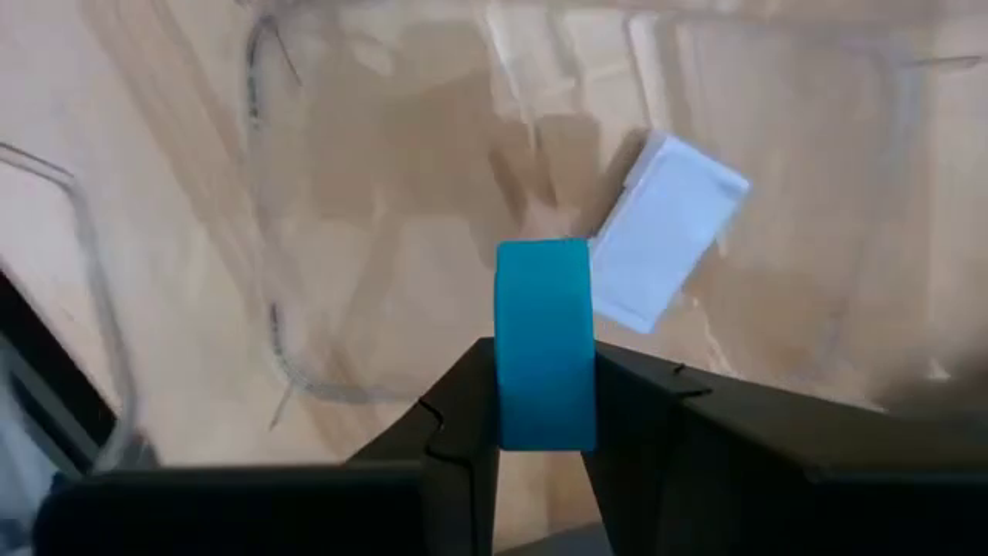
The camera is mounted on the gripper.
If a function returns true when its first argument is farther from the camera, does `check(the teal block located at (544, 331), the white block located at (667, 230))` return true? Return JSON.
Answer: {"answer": "no"}
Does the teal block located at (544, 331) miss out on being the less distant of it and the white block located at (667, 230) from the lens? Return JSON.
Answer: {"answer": "no"}
